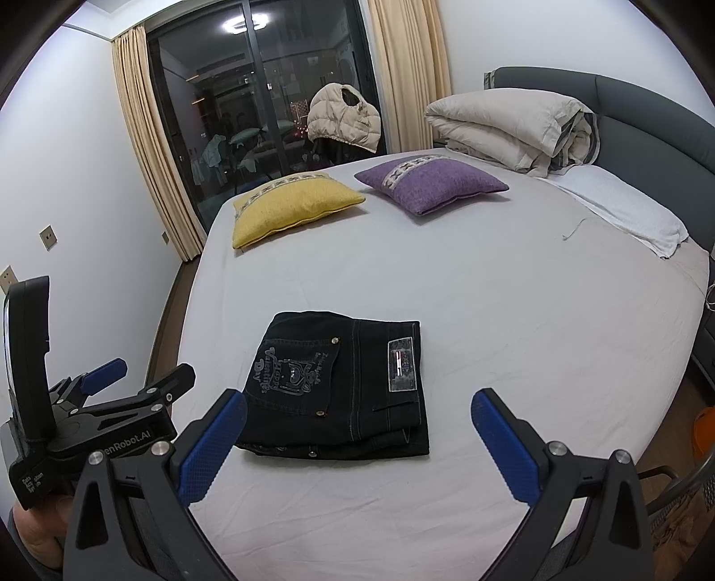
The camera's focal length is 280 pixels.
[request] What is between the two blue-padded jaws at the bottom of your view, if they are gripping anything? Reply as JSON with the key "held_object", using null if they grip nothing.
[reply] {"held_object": null}
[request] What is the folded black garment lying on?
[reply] The folded black garment is lying on the bed.
[request] Please compute the straight-line distance between the spot at (x=264, y=210) and the spot at (x=403, y=73). Measure in centimetres.
[reply] approximately 213.8 cm
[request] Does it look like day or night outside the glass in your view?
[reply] It looks like night, because the glass is dark and reflects the lit room.
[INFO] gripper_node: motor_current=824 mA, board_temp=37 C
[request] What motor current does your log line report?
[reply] The log line reports a motor current of 824 mA.
[request] I'd like to know the distance between the yellow cushion at (x=291, y=206) and the purple cushion at (x=429, y=183). Measure in centimetres.
[reply] approximately 43.7 cm
[request] Distance of the purple cushion at (x=429, y=183) from camera < 40 cm? Write 1 for yes and 0 for no.
[reply] 0
